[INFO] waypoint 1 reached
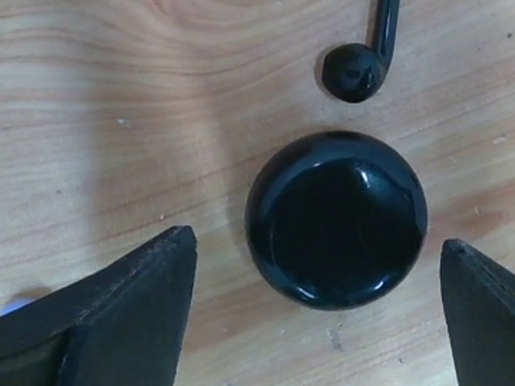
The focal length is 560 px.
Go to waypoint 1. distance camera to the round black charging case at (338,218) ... 145 mm
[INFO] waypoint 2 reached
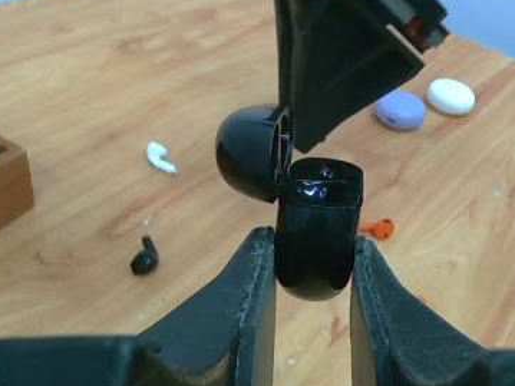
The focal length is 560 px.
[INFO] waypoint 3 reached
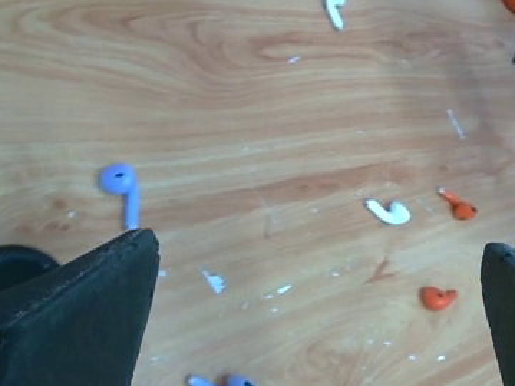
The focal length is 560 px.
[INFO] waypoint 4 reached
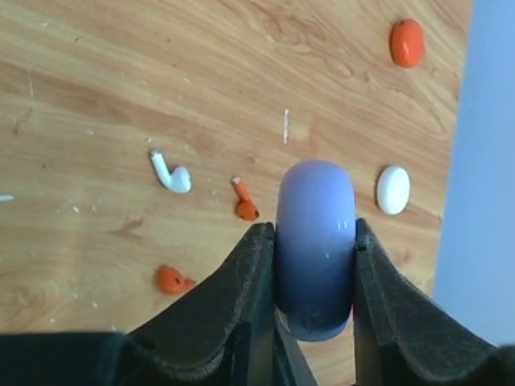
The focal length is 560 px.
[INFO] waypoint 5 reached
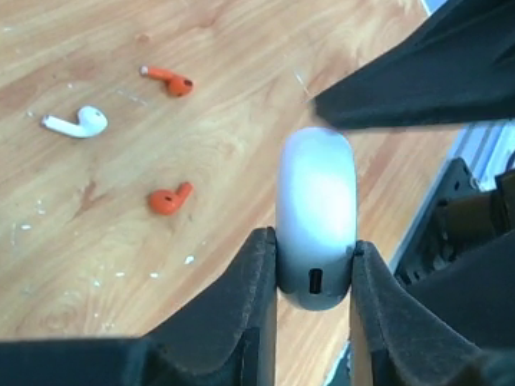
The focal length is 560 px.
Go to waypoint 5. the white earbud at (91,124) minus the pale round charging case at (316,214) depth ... 185 mm
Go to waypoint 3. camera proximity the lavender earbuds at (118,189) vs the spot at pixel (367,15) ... the lavender earbuds at (118,189)
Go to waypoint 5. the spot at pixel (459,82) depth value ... 114 mm
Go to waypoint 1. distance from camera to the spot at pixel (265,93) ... 154 mm
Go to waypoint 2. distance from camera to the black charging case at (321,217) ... 124 mm
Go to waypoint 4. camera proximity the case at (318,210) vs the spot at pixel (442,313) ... the spot at pixel (442,313)
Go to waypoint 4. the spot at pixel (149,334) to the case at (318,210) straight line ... 62 mm
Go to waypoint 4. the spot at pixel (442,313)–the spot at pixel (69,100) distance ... 243 mm
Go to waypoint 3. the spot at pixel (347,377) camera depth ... 319 mm
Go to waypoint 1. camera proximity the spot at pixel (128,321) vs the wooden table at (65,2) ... the spot at pixel (128,321)
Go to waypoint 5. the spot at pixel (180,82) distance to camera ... 355 mm
